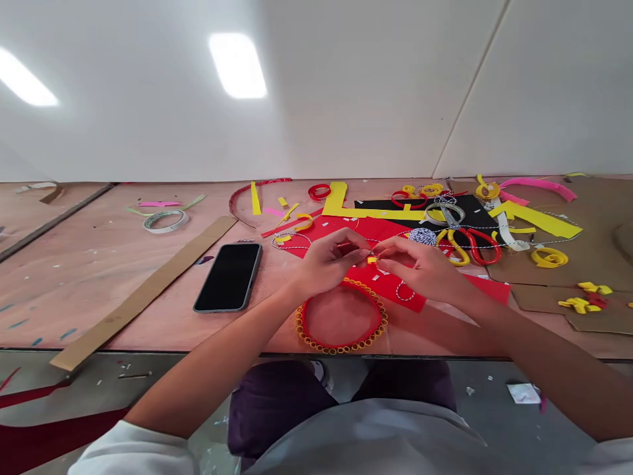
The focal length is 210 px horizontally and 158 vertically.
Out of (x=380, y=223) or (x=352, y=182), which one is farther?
(x=352, y=182)

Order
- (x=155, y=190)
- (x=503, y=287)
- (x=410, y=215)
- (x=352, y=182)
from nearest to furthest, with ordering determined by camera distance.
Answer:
(x=503, y=287) → (x=410, y=215) → (x=352, y=182) → (x=155, y=190)

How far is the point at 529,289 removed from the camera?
317 millimetres

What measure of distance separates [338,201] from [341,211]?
0.047 metres

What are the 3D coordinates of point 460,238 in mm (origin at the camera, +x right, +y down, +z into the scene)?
(291, 4, 394)

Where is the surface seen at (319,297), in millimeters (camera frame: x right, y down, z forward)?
(7, 134, 351)

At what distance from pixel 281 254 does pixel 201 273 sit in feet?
0.507

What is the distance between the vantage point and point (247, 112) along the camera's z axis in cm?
47.6

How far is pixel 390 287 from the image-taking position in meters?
0.344

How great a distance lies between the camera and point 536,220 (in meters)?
0.416

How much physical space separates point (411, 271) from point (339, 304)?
150mm

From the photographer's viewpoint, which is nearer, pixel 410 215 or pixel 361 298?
pixel 361 298

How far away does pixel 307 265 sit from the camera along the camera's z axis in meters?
0.264

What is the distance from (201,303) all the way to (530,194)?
2.670 feet

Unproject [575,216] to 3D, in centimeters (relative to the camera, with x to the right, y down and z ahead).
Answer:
(59.7, -6.5, 42.4)

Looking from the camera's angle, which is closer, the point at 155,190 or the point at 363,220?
the point at 363,220

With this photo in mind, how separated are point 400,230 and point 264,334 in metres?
0.349

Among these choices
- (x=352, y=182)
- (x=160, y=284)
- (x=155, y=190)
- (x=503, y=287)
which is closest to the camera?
(x=503, y=287)

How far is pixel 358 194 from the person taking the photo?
0.549m

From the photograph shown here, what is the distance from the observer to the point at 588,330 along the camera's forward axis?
0.877ft

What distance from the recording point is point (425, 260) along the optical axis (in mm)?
241

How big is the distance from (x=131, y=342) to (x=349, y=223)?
451 mm

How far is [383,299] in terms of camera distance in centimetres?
32.8
